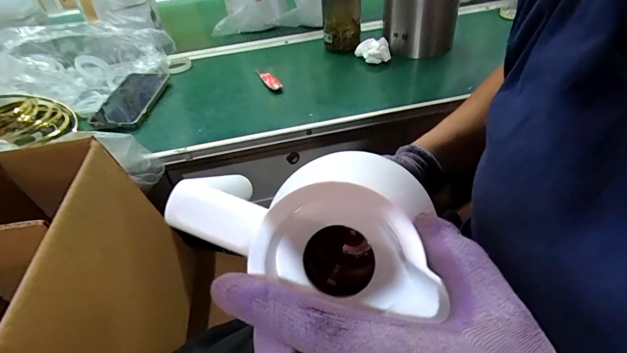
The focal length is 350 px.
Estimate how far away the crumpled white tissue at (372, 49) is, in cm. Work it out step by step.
Opposite edges: (354, 52), (390, 52)
True size ≈ 6.7 cm
Apparent size = 390 - 354 = 36 px
Depth = focal length · true size / apparent size = 350 · 6.7 / 36 = 65.1 cm
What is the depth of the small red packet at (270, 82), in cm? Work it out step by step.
Opposite edges: (262, 72), (278, 89)
True size ≈ 4.2 cm
Apparent size = √((278 - 262)² + (89 - 72)²) = 23 px
Depth = focal length · true size / apparent size = 350 · 4.2 / 23 = 63.9 cm
